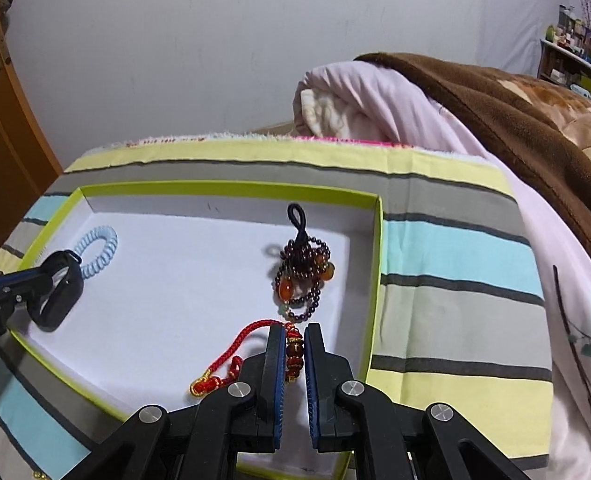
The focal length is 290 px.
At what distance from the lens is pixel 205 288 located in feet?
0.560

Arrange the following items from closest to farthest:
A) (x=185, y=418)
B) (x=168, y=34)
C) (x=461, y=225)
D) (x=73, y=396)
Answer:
1. (x=185, y=418)
2. (x=73, y=396)
3. (x=461, y=225)
4. (x=168, y=34)

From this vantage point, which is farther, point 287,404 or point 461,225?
point 461,225

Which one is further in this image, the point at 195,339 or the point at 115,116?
the point at 115,116

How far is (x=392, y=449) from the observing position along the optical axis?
47mm

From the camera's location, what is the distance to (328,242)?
186 millimetres

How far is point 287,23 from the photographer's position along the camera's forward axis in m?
0.899

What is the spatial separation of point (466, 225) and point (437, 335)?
9.1 cm

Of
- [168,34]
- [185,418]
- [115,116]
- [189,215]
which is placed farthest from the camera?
[115,116]

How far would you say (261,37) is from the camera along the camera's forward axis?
3.026 feet

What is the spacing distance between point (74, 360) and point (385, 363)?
0.197 meters

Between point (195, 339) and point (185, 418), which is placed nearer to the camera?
point (185, 418)

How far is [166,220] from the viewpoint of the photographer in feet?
0.715

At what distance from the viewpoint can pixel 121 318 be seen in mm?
160

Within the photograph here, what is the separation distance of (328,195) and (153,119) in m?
1.174

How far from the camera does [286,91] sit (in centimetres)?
112.1

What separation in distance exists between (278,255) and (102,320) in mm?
132

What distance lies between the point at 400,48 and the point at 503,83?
841 mm

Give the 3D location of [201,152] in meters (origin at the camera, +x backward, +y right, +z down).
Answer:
(-0.284, -0.099, -0.094)

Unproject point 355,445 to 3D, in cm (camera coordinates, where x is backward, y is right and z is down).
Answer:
(-5.8, 1.6, 5.2)

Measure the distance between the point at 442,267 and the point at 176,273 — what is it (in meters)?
0.172

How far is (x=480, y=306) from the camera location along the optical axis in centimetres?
13.9

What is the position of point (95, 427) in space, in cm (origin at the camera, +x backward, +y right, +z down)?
(-11.1, -11.9, 10.8)
